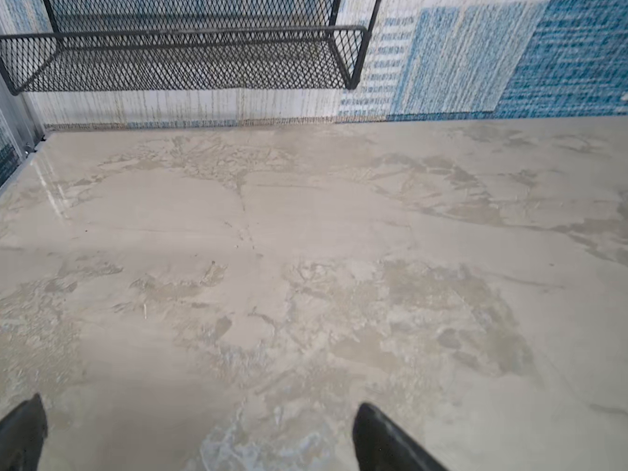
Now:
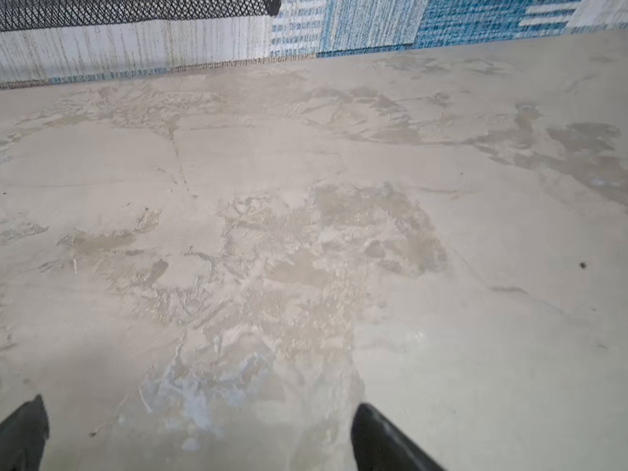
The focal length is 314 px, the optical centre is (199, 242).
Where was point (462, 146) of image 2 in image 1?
[552, 233]
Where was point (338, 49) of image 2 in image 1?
[409, 113]
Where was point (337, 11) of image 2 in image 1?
[412, 77]
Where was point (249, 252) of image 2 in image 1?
[313, 322]
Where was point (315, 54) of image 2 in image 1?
[384, 116]
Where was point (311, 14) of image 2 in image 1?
[385, 79]
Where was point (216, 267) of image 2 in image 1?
[279, 332]
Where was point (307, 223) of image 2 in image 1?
[374, 298]
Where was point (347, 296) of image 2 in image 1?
[416, 386]
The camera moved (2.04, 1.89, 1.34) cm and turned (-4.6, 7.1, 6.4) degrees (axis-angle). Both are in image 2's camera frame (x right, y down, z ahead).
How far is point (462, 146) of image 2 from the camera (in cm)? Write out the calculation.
Same point in image 1: (552, 233)
Lens distortion: small, but non-square pixels can throw off triangulation
Depth by eye ≈ 26.3 cm
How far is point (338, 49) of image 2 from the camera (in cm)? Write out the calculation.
Same point in image 1: (409, 113)
Lens distortion: small, but non-square pixels can throw off triangulation
Depth by eye ≈ 41.9 cm
